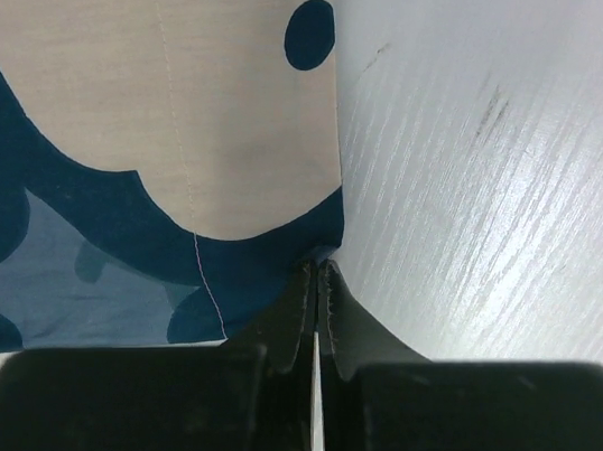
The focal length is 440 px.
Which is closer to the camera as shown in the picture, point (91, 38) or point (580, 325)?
point (91, 38)

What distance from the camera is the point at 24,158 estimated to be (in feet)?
0.45

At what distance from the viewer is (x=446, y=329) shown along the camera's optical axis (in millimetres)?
150

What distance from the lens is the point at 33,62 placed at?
4.96 inches

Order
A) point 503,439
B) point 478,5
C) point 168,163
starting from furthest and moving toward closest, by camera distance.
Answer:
point 168,163
point 478,5
point 503,439

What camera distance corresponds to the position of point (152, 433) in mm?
31

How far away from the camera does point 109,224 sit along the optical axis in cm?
14.5

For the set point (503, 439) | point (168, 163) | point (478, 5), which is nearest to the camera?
point (503, 439)

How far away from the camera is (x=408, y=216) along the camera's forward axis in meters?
0.14

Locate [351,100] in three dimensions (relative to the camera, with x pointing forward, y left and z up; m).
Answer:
(0.123, -0.014, 0.036)

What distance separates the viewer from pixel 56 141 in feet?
0.44

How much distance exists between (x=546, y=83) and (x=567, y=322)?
0.08m

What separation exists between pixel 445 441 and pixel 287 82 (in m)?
0.11

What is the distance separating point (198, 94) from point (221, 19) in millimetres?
21

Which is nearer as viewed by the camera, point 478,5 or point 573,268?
point 478,5

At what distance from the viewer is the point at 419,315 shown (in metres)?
0.15

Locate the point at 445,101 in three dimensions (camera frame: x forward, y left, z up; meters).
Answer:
(0.120, -0.040, 0.035)

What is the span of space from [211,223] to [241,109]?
38mm

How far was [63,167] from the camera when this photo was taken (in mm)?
138

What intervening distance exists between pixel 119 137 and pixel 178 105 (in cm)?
2.2

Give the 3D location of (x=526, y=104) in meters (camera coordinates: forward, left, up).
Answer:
(0.117, -0.062, 0.033)

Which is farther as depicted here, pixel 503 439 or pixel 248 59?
pixel 248 59

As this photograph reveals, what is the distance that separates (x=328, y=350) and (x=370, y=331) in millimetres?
14
